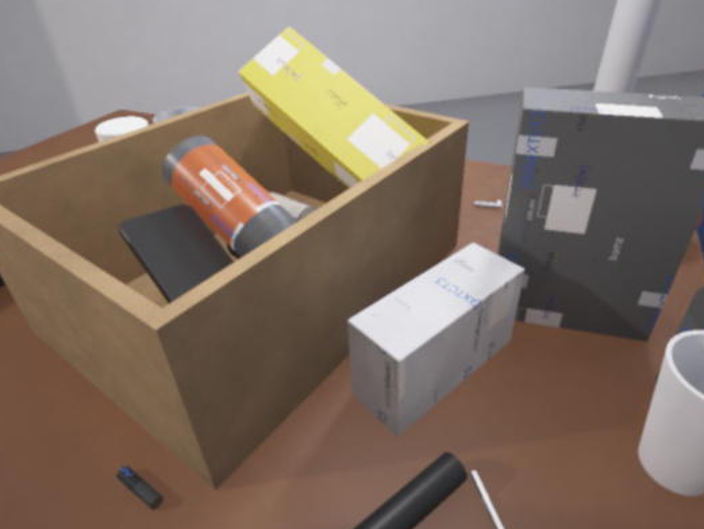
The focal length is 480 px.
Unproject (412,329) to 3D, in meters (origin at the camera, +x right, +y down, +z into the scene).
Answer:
(0.048, 0.051, 0.380)

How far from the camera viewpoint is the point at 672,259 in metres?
0.419

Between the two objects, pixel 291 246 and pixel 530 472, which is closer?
pixel 291 246

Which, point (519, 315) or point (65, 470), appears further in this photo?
point (519, 315)

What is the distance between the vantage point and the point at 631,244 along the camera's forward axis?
16.64 inches

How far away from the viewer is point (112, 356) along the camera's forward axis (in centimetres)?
37.4

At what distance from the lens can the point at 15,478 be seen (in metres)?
0.401

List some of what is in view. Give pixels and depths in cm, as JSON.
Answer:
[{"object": "battery", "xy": [139, 487], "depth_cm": 37.7}, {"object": "box", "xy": [326, 110], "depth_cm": 49.3}]

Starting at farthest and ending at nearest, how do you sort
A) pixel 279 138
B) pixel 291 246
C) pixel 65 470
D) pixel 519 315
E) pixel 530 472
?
pixel 279 138
pixel 519 315
pixel 65 470
pixel 530 472
pixel 291 246

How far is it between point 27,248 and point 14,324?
23.1 centimetres

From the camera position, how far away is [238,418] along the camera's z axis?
1.228ft

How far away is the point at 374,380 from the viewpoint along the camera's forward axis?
39.9cm

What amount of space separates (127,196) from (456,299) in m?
0.386

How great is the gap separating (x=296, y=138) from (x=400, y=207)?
0.529ft

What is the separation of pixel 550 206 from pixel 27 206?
493 mm

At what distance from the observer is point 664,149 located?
36.8cm

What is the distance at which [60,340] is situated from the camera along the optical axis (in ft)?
1.534

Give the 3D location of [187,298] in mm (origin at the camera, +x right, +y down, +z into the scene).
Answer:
(-101, 21, 302)
